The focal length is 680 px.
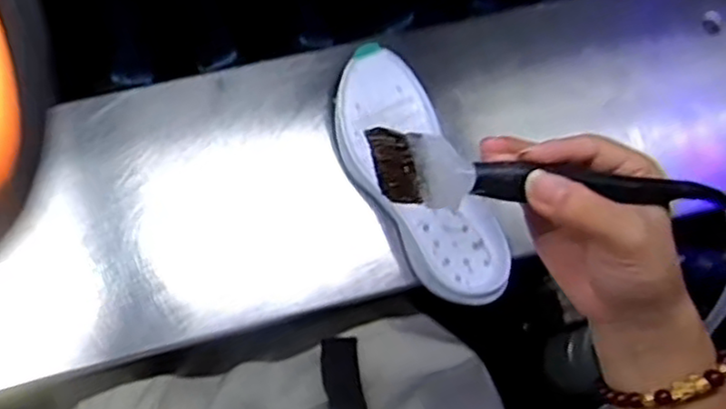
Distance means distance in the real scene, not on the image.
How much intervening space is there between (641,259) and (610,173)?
0.042 m

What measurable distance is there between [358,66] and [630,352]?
34.1cm

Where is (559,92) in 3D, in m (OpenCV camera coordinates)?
(0.185, -0.109, 0.694)

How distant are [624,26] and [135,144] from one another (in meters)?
0.483

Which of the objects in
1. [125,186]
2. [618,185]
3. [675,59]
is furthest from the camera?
[675,59]

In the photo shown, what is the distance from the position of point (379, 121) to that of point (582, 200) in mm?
307

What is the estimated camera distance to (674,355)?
14.37 inches

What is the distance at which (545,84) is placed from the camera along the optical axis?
2.274ft

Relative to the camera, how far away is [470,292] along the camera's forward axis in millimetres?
582

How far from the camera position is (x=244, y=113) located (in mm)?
611

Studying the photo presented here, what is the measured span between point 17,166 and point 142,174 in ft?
1.214

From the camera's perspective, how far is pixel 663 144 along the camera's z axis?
2.293 ft

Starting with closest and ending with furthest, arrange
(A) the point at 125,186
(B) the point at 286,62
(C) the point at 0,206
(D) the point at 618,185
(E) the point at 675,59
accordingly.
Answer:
(C) the point at 0,206, (D) the point at 618,185, (A) the point at 125,186, (B) the point at 286,62, (E) the point at 675,59

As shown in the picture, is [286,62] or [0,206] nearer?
[0,206]

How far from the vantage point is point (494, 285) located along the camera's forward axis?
588 millimetres

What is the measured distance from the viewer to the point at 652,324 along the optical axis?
36.0cm

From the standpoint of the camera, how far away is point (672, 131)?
2.290 feet

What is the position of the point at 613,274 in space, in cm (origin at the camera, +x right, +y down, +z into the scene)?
(11.5, 3.2, 34.5)

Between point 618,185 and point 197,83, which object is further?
point 197,83

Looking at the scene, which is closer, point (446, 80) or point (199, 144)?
point (199, 144)

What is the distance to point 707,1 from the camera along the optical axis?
0.733 meters

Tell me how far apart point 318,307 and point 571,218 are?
29.9 cm

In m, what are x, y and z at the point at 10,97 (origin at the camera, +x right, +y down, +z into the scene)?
(-0.123, -0.037, 0.220)
